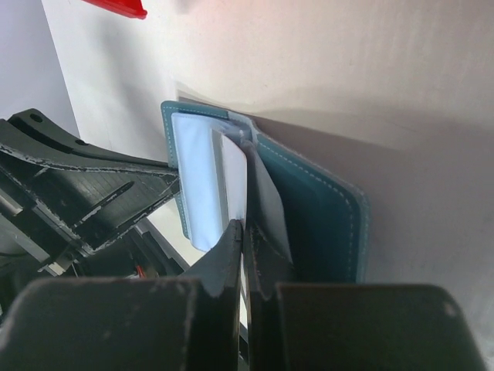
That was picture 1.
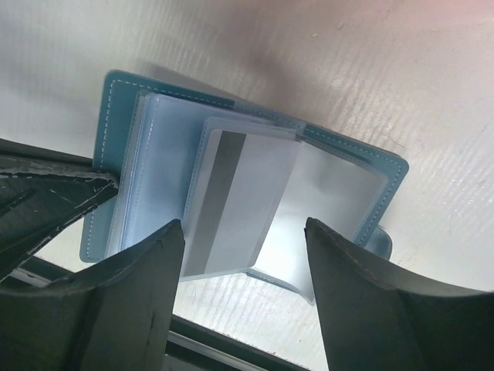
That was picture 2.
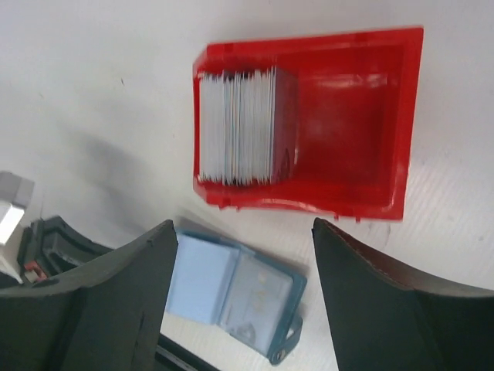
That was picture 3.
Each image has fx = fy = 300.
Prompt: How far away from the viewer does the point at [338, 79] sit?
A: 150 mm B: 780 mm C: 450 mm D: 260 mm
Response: D

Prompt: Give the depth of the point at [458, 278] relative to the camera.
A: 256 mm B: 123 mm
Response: A

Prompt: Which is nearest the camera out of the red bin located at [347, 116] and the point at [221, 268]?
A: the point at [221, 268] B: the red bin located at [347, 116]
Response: B

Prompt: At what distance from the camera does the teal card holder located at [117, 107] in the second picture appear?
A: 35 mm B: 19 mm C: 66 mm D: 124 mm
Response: D

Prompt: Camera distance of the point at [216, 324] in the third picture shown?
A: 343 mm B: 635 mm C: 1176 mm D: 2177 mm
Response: A

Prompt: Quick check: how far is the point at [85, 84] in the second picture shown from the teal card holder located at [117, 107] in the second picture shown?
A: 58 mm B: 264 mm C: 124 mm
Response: A

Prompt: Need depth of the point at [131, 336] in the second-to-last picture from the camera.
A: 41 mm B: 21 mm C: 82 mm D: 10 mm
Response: C

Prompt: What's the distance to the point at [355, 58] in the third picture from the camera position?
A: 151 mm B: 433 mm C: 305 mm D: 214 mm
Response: D

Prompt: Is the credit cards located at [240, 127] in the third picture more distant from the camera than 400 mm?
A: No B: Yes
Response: A

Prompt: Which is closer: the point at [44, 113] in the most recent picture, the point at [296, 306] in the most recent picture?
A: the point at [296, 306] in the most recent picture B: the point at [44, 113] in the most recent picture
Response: A

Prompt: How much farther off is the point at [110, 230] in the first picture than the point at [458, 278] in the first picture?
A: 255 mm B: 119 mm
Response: B

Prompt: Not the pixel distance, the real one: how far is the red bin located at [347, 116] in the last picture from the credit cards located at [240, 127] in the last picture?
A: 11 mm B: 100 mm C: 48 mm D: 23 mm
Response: B

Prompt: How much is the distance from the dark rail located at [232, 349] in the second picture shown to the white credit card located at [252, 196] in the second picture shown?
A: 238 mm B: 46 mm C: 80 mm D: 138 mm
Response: D

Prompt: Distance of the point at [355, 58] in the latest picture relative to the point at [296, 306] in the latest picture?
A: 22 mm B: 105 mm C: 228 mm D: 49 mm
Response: C

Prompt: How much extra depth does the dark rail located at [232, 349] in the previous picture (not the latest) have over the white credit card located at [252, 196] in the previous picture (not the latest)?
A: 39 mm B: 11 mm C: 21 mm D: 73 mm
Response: D

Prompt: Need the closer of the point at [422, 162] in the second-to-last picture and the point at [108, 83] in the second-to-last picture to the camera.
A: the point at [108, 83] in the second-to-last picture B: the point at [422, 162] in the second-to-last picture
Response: A

